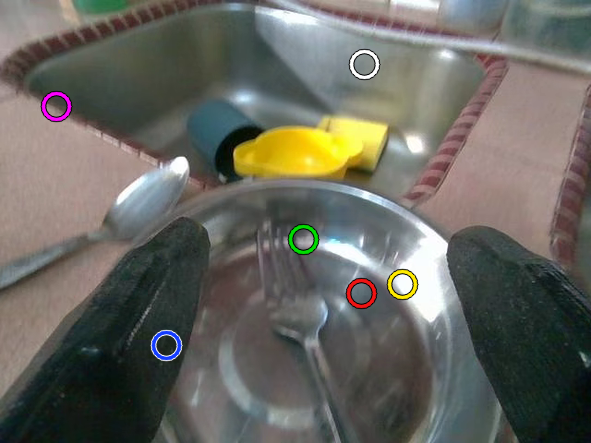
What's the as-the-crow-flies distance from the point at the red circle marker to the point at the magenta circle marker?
0.282 meters

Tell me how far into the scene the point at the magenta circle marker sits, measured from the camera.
0.294 meters

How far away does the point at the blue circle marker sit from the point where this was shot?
0.072 meters

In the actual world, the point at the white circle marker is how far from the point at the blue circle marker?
0.456 meters

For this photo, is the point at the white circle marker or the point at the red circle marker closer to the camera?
the point at the red circle marker

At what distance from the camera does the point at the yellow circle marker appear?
0.158 meters

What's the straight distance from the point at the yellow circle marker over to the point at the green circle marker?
0.049 meters

